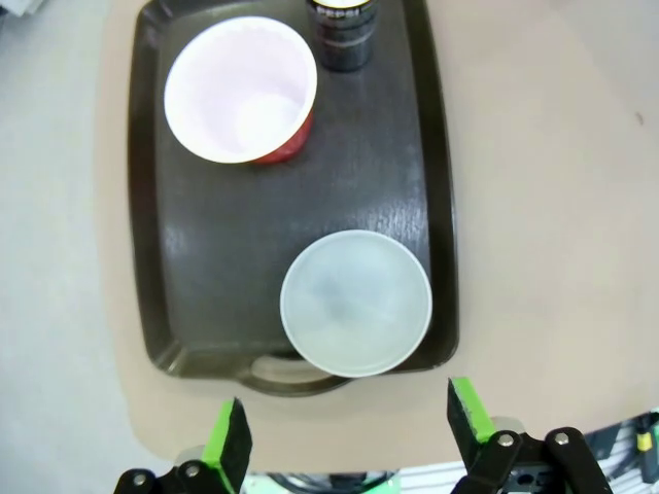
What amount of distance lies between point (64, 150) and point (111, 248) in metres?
0.15

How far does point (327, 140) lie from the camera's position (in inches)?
12.41

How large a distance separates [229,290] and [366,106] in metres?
0.20

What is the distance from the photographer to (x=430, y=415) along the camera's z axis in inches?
14.00

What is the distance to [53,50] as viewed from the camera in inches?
13.07

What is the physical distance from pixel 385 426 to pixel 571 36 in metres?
0.49

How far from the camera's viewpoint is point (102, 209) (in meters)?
0.32

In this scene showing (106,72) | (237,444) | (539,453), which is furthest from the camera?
(106,72)

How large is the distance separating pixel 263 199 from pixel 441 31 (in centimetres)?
23.7

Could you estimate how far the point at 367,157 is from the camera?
12.51 inches

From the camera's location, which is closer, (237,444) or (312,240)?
(237,444)

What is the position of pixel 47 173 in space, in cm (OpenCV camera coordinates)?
(-32.9, -9.8, 35.8)

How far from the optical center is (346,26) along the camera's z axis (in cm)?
23.9

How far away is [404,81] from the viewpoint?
0.31m

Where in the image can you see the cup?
(242, 91)

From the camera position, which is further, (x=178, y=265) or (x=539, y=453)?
(x=178, y=265)

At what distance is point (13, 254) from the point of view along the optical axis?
369 millimetres

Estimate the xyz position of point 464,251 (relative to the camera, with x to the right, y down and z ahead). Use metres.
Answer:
(0.135, -0.003, 0.335)
